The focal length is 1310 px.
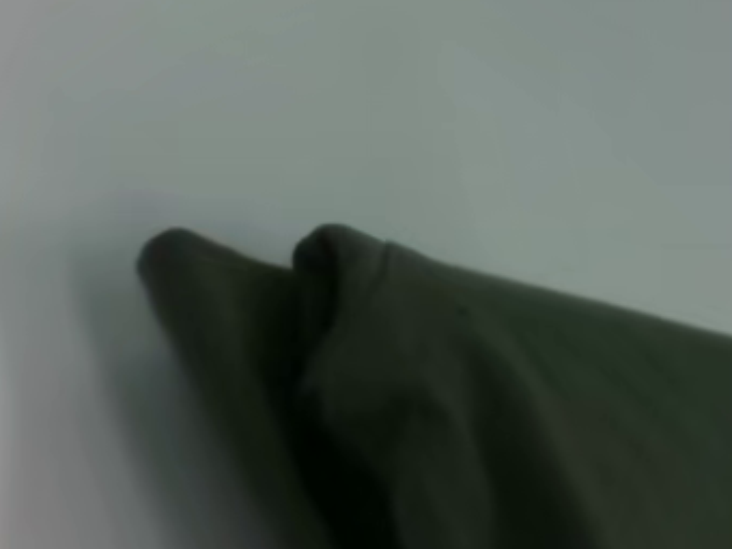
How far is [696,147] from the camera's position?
0.378 metres

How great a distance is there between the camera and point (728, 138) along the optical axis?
39.1cm

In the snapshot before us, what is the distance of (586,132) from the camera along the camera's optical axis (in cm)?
35.1

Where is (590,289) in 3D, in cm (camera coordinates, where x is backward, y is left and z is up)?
(-31.5, -5.3, -0.4)

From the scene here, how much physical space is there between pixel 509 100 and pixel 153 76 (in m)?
0.105

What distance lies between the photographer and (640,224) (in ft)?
1.122

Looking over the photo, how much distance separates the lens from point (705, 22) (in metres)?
0.422

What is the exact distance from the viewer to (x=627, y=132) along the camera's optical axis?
14.28 inches

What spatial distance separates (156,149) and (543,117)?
12.2 cm

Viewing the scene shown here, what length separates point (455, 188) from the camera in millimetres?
308

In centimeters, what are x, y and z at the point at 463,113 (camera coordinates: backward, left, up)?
(-32.6, -2.4, 4.0)

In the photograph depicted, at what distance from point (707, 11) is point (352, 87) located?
0.169m

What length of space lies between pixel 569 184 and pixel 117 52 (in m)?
0.123

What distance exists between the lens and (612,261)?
0.326 m

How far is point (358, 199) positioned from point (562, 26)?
0.118 meters

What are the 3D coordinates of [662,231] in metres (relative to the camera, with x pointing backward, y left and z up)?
(-0.345, -0.077, 0.011)

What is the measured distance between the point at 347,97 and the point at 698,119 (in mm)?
131

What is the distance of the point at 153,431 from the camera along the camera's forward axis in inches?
9.02
